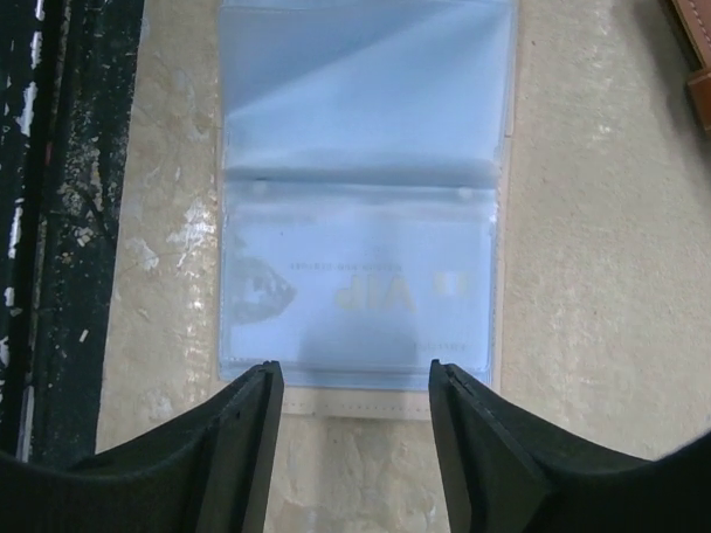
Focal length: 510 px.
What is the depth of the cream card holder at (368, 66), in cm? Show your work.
Real size ≈ 10.0 cm
Edges: (222, 195), (502, 196)
Size in pixels = √((502 - 222)² + (196 - 195)²) = 280 px
Distance from the camera = focal length · real size / size in pixels = 510 · 10.0 / 280 = 18.2 cm
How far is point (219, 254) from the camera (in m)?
0.186
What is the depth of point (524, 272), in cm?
18.4
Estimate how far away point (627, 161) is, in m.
0.181
